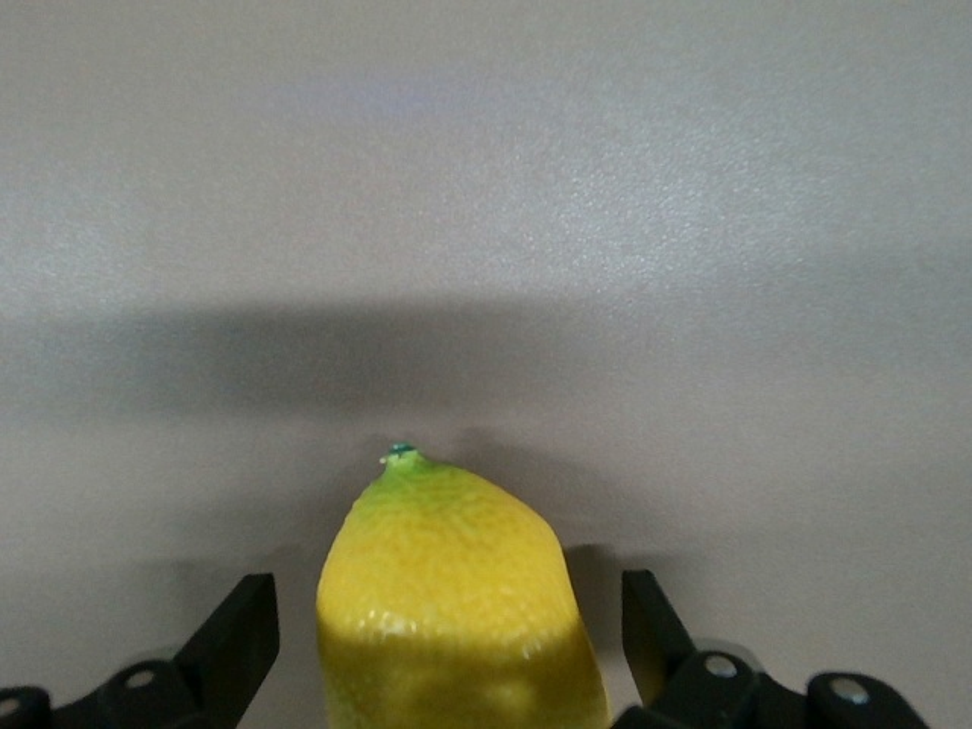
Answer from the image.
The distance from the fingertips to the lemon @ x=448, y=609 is 57 mm.
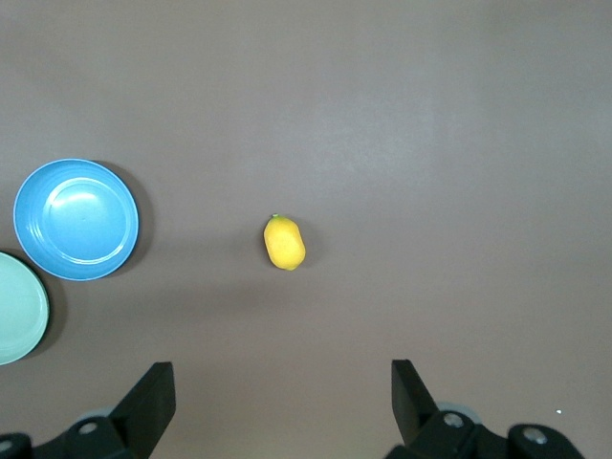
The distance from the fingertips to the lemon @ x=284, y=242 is 410 mm.
